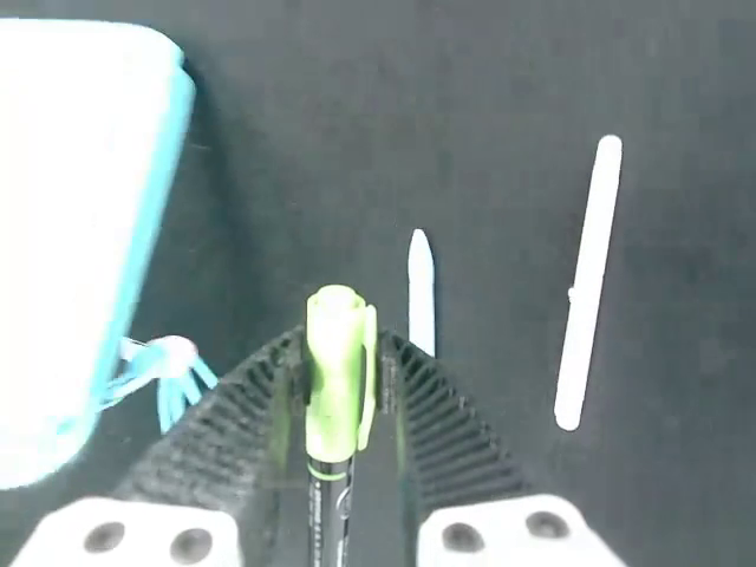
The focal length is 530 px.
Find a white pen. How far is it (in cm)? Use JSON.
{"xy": [605, 180], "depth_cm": 27.9}
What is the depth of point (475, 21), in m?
0.28
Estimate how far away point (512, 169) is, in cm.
28.0
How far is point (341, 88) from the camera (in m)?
0.28
